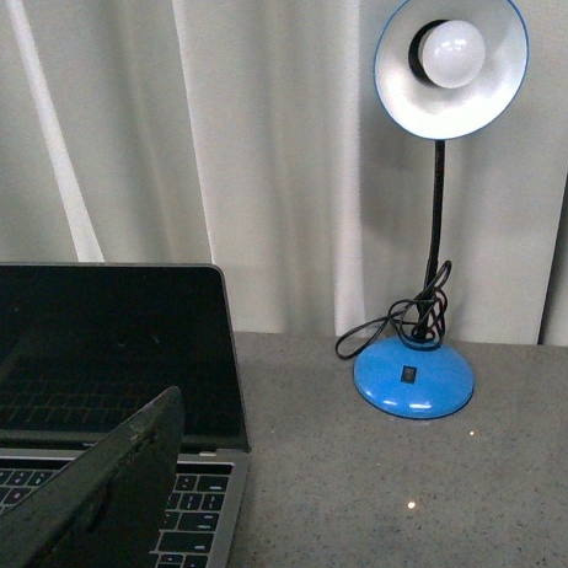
**Question:** In the direction the gripper is pointing, how far off is the blue desk lamp in centimetres? Answer in JSON.
**Answer:** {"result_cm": 33.3}

**Question:** In end-effector terms, how much left/right and up/down until the tool tip points at the blue desk lamp in centimetres? Answer in JSON. Positive means left and down.
**Answer:** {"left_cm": -7.9, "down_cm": -3.4}

**Question:** In 3D, how far are the fingertips from the laptop in centimetres? Answer in JSON.
**Answer:** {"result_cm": 41.8}

